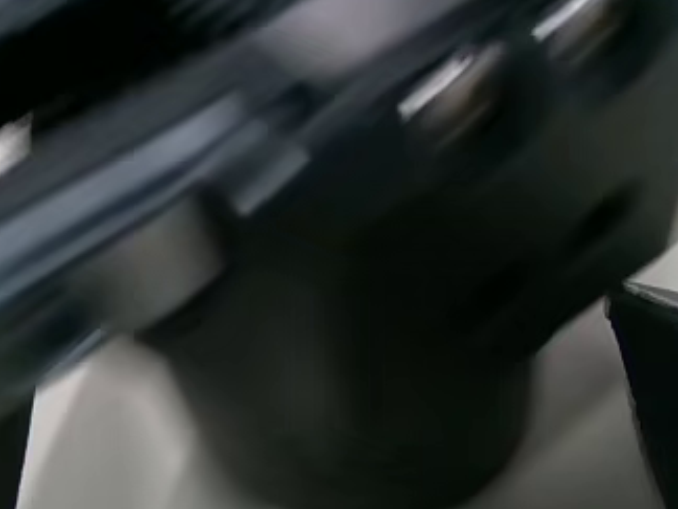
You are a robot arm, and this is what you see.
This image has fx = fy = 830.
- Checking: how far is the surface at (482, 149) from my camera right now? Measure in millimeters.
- 63 millimeters.
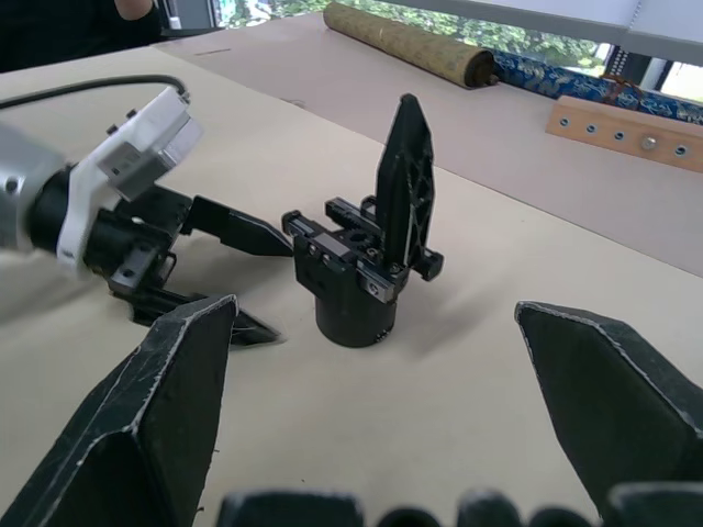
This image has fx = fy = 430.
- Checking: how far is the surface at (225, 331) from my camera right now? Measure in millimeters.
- 91 millimeters.
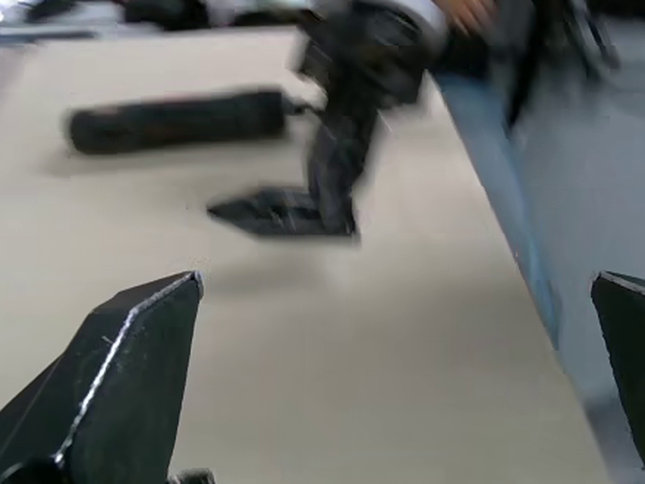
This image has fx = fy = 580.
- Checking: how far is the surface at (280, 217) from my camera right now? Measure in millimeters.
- 316 millimeters.
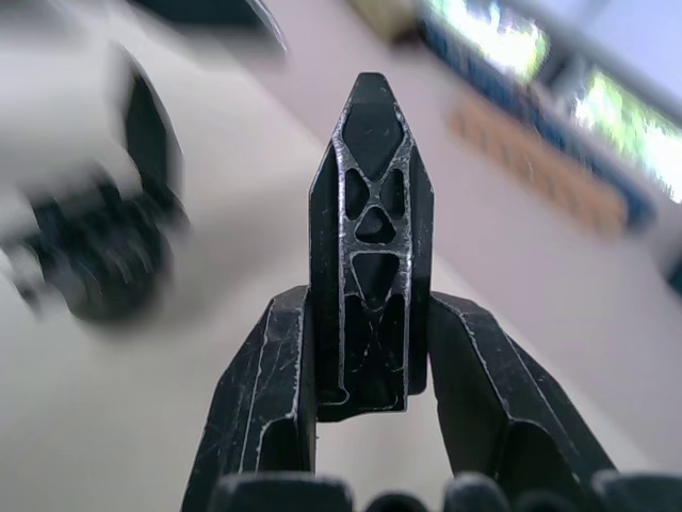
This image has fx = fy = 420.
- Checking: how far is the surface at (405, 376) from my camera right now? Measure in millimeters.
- 87 millimeters.
